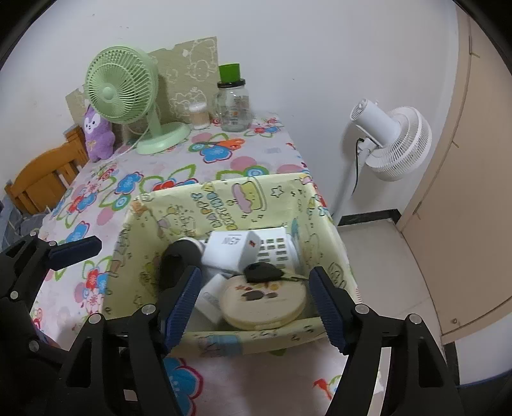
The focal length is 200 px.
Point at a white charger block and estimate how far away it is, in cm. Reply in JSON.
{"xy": [230, 250], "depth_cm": 20.2}
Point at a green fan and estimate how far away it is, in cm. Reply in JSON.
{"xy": [121, 78], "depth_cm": 26.2}
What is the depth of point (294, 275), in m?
0.172
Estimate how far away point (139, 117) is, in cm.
37.6
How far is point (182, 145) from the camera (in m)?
0.470
